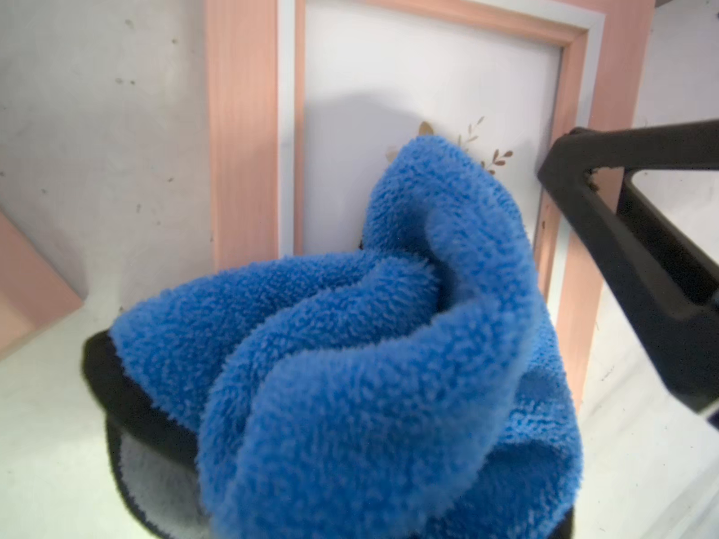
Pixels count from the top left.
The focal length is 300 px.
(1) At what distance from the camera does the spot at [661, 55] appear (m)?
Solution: 0.133m
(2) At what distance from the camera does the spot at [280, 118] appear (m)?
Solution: 0.090m
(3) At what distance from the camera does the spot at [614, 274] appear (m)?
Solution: 0.091m
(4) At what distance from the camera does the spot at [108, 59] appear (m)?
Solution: 0.082m
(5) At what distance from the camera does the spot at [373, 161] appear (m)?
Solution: 0.102m
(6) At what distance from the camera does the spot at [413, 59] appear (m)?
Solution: 0.100m
